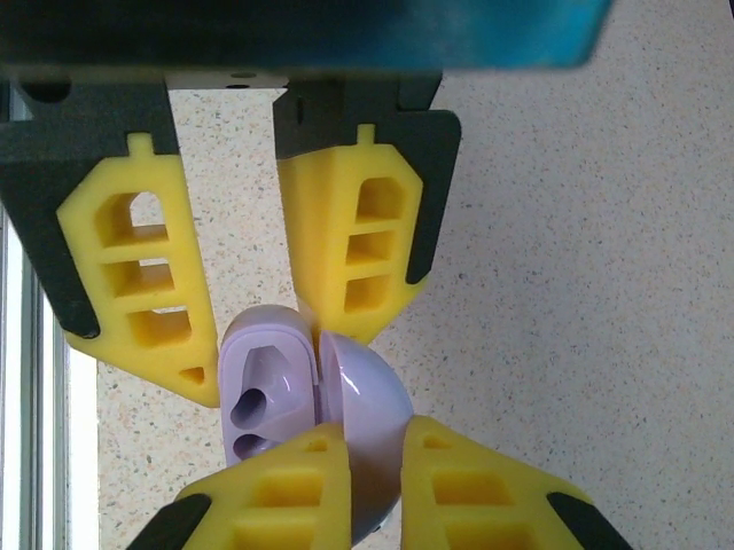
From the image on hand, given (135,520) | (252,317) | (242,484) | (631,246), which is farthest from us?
(631,246)

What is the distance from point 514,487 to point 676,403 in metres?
0.46

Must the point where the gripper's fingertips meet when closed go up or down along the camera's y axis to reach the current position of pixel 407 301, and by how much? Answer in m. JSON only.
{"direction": "up", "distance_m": 0.029}

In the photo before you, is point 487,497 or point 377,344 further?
point 377,344

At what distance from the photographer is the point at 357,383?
0.08m

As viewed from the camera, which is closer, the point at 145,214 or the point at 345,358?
the point at 345,358

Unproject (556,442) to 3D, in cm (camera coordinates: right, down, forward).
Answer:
(16.1, 14.0, 38.2)

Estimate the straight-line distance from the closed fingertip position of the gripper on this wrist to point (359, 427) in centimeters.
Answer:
1.2

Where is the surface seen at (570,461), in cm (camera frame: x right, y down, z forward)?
(17.4, 15.6, 38.3)

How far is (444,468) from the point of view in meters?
0.07

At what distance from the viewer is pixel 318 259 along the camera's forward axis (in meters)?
0.10

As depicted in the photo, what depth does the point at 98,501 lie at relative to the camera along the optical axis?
28.5 cm

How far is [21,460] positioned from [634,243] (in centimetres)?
53.1

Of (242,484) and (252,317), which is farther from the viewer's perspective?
(252,317)

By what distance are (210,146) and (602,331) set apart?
1.243 ft

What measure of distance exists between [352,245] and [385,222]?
0.01 metres

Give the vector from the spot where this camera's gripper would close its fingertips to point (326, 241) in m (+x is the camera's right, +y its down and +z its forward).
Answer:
(-0.010, -0.043, 0.001)

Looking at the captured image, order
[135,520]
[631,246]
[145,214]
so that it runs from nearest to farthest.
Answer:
[135,520] < [145,214] < [631,246]

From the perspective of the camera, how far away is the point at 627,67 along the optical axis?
0.49m

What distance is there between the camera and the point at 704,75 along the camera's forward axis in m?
0.52

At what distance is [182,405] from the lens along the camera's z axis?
0.31 metres

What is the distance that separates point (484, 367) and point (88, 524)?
30.1cm

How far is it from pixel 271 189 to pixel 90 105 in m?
0.29

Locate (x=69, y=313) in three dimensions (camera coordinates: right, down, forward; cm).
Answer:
(-5.3, 0.6, 7.9)

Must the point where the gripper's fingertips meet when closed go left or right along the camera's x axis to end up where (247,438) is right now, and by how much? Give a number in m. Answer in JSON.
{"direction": "left", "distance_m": 0.028}

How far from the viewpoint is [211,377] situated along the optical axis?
9.7 cm

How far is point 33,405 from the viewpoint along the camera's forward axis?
0.28 m
